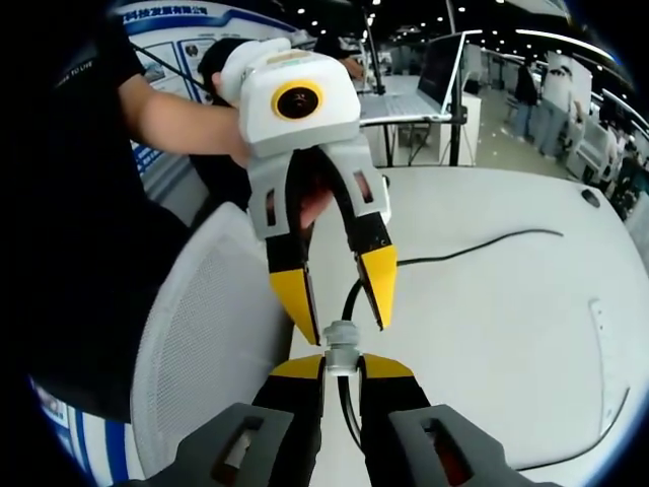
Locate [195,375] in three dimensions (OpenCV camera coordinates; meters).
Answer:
(-0.184, 0.164, 0.204)

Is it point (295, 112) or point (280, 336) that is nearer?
point (295, 112)

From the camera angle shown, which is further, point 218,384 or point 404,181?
point 404,181

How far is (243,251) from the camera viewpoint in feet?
1.062

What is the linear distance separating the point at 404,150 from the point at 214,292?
2.410m

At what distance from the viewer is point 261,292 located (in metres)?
0.334

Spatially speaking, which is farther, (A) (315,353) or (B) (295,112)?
(A) (315,353)

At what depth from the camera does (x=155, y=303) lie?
0.198 metres

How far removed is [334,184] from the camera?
0.448 feet

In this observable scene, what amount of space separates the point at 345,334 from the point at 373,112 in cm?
57.1

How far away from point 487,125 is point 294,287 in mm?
3859

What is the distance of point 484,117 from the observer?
8.084 feet

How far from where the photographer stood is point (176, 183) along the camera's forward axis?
1112mm

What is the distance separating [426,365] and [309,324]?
20.4cm

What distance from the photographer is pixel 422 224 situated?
38.7cm

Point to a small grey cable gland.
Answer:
(342, 344)

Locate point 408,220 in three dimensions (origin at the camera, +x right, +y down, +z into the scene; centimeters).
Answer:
(14.4, -6.1, 40.1)

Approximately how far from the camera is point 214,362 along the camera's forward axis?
237 millimetres
